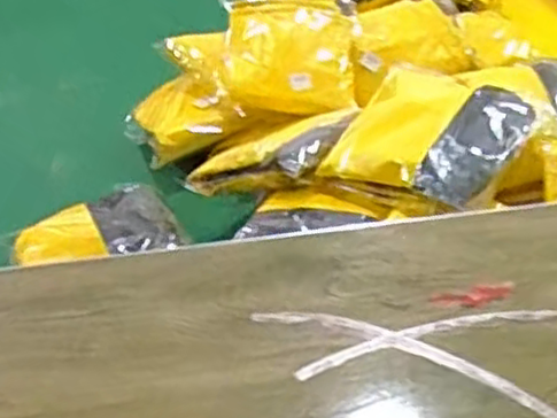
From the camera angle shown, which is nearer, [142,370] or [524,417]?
[524,417]

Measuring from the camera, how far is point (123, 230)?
141.0 centimetres

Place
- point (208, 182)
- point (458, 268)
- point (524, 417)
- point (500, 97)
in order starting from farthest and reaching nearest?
point (208, 182) > point (500, 97) > point (458, 268) > point (524, 417)

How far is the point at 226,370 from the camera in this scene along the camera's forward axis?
627 millimetres

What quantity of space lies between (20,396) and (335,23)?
1196 mm

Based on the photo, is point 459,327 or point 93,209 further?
point 93,209

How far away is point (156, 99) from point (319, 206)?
60.3 centimetres

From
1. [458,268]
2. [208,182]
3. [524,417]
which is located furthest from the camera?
[208,182]

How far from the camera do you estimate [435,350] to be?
1.989 ft

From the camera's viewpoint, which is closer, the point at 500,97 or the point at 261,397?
the point at 261,397

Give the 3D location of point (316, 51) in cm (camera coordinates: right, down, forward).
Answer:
(7.4, -30.6, 160.2)

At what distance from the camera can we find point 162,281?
71.2cm

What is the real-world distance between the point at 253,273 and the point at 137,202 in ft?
2.697

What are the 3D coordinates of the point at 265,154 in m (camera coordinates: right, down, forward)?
(-0.020, -0.087, 1.316)

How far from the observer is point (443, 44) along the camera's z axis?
1.638 metres

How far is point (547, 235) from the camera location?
68.3cm

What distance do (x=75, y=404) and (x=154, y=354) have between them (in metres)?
0.070

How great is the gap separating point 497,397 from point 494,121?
0.648m

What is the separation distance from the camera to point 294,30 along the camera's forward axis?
1.597 m

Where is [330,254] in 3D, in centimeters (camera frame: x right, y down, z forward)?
(4.4, 3.9, 70.0)

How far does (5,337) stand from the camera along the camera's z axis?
0.679 m

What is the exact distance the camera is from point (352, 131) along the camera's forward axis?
1.258 meters

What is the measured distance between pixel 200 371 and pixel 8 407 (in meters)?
0.148
